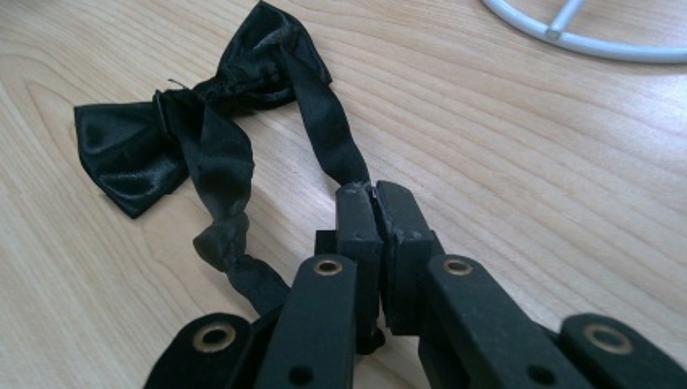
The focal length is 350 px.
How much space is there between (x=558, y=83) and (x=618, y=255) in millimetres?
67

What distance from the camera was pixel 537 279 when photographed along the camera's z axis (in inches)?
3.88

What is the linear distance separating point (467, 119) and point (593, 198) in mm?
48

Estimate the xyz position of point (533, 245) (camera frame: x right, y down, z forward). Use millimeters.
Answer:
(56, 15, 103)

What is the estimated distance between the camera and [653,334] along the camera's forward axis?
0.088 meters

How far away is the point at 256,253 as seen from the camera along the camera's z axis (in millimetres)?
111

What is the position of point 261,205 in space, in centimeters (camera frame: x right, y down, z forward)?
(-2.8, 0.4, 12.1)

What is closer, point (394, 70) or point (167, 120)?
point (167, 120)

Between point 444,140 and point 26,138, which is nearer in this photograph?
point 444,140

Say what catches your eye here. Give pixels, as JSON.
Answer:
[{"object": "black satin bow tie", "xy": [185, 128]}]

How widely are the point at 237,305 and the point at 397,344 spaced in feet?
0.139

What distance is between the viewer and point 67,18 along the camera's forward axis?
0.204 metres

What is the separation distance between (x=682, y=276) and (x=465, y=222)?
0.186 ft

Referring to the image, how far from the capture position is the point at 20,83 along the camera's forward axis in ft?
0.587

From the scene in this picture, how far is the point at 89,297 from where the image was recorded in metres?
0.115

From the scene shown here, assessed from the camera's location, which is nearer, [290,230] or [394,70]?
[290,230]

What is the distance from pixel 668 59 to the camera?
0.416 ft

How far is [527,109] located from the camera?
0.127 m
